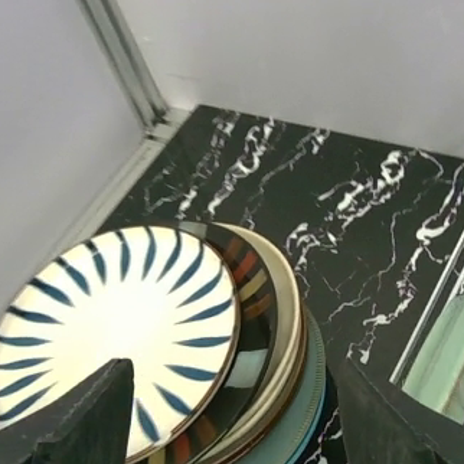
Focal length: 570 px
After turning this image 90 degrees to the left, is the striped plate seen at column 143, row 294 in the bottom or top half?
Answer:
Bottom.
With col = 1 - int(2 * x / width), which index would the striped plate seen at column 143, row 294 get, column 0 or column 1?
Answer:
Column 1.
